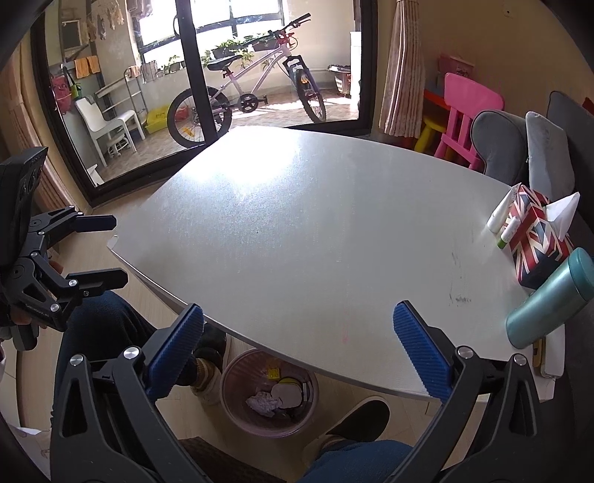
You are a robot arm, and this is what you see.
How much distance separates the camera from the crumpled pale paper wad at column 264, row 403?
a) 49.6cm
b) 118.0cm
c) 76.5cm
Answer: a) 49.6cm
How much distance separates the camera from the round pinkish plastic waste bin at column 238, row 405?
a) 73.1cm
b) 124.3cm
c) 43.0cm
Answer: c) 43.0cm
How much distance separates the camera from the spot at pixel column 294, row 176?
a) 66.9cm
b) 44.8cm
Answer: b) 44.8cm
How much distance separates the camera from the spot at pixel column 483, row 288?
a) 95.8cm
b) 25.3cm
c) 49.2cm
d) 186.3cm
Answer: b) 25.3cm
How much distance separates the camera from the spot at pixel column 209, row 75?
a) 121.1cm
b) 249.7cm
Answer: a) 121.1cm
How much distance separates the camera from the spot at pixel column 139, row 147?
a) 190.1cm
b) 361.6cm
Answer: a) 190.1cm
